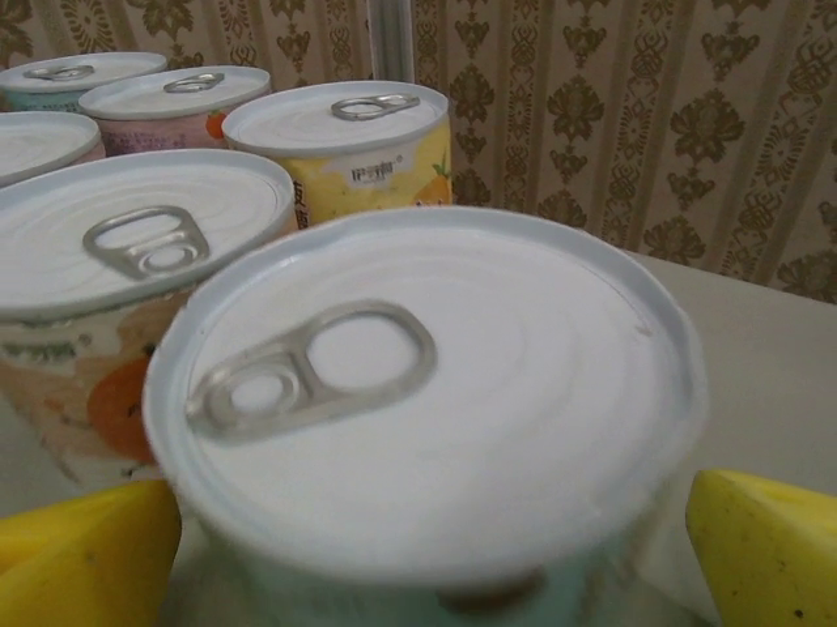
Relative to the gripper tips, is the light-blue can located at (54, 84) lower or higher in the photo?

higher

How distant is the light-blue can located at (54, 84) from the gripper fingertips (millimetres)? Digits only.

256

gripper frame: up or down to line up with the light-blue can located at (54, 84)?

up

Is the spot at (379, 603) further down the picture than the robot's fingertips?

yes

